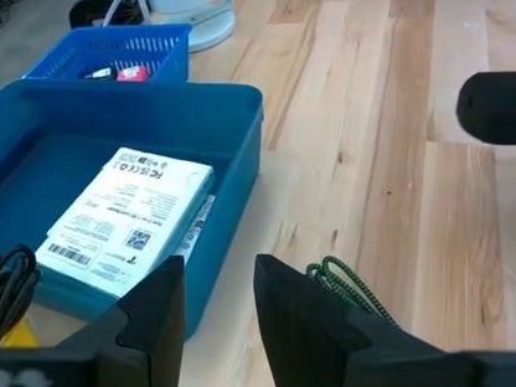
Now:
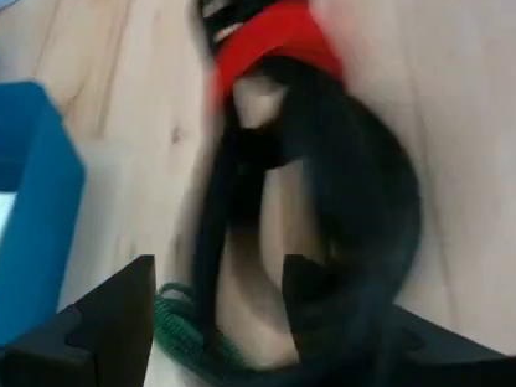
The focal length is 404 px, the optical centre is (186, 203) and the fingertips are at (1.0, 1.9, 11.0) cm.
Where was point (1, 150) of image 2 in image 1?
[197, 143]
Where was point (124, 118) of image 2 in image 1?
[295, 140]
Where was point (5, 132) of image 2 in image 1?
[206, 126]
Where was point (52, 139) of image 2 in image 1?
[256, 130]
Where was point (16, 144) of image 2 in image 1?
[214, 139]
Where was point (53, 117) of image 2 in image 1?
[260, 115]
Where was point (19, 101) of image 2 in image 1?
[233, 100]
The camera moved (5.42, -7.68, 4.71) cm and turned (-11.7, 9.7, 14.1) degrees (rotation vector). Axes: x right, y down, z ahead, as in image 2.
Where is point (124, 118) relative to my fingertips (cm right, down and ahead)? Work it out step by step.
Match in image 1: (295, 140)
Lens distortion: small
Without the rotation = (295, 140) rotated by (11.7, -9.7, -14.1) degrees = (200, 38)
Parallax in y = 38 - 118 = -80 px
Pixels from centre = 38 - 203 = -165 px
Depth = (focal length * move down - pixels from centre * move ahead) / parallax = (404 * (-7.68) - (-165) * 4.71) / (-80) = (-3102.72 - (-777.15)) / (-80) = -2325.57 / (-80) = 29.1 cm
Right of the camera = (x - centre x) * depth / focal length = (124 - 186) * 29.1 / 404 = -4.5 cm
Down from the camera = (y - centre y) * depth / focal length = (118 - 203) * 29.1 / 404 = -6.1 cm
Offset = (right, down, depth) - fingertips = (-4.5, -6.1, 29.1) - (1.0, 1.9, 11.0) = (-5.5, -8.0, 18.1) cm
Would the fingertips close on that exact spot? no
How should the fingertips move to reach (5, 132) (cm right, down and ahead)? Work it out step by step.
Match in image 1: (206, 126)
Lens distortion: small
Without the rotation = (206, 126) rotated by (11.7, -9.7, -14.1) degrees = (105, 41)
Parallax in x = 105 - 5 = 100 px
Pixels from centre = 105 - 186 = -81 px
Depth = (focal length * move right - pixels from centre * move ahead) / parallax = (404 * 5.42 - (-81) * 4.71) / 100 = (2189.68 - (-381.51)) / 100 = 2571.19 / 100 = 25.7 cm
Right of the camera = (x - centre x) * depth / focal length = (5 - 186) * 25.7 / 404 = -11.5 cm
Down from the camera = (y - centre y) * depth / focal length = (132 - 203) * 25.7 / 404 = -4.5 cm
Offset = (right, down, depth) - fingertips = (-11.5, -4.5, 25.7) - (1.0, 1.9, 11.0) = (-12.5, -6.4, 14.7) cm
Would the fingertips close on that exact spot? no
